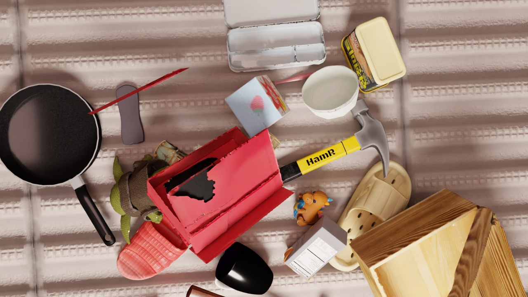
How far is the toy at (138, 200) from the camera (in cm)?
74.4
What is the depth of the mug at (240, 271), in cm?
78.0
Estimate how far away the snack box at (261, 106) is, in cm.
75.2
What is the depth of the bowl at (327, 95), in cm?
77.5
